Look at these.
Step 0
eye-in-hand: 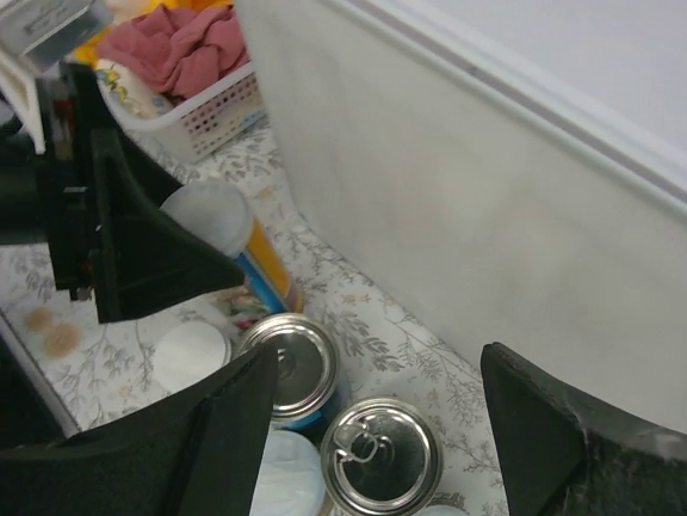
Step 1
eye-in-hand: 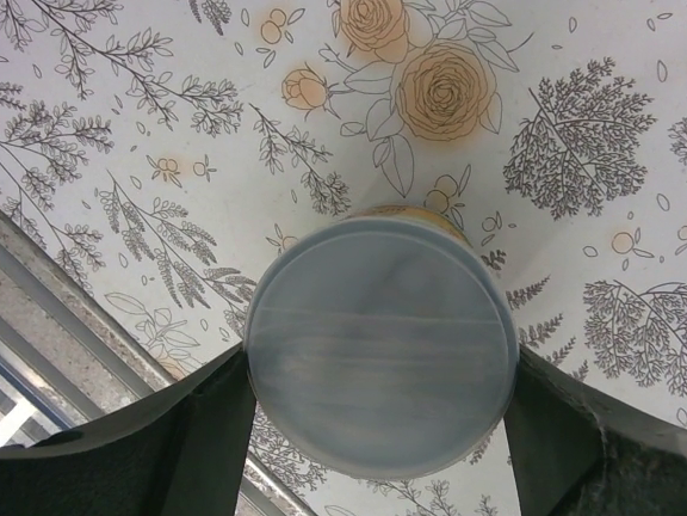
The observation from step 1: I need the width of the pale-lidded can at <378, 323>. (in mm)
~71 mm.

